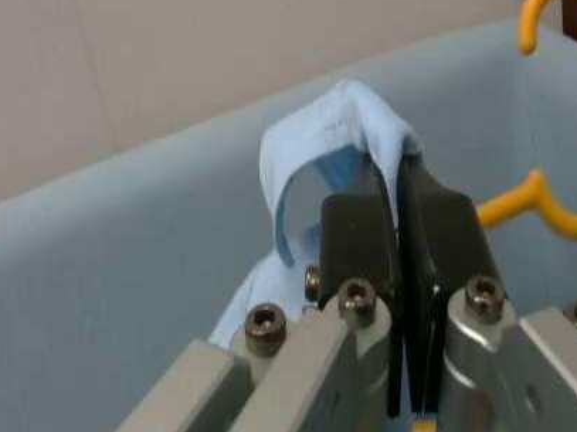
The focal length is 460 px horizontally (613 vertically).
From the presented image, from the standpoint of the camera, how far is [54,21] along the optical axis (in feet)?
1.933

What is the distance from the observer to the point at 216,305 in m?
0.596

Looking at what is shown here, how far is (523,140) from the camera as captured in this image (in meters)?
0.657

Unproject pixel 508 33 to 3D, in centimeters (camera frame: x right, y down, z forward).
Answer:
(33.1, -20.7, 65.2)

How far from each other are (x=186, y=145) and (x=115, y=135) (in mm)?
121

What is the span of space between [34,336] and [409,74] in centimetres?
52.0

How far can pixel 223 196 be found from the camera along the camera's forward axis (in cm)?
58.0

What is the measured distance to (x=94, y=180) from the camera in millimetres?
572

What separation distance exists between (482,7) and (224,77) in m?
0.452

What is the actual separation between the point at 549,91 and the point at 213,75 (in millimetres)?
481

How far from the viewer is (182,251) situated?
1.894 ft

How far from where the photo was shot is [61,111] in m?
0.615

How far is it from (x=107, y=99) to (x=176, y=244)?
0.597 ft

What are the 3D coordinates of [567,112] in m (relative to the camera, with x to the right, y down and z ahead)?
(0.392, -0.108, 0.599)

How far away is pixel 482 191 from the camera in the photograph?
2.195ft

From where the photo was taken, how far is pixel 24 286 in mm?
552

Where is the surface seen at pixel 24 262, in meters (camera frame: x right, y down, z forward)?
(-0.291, 0.038, 0.552)

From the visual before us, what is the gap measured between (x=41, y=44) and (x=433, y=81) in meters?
0.504
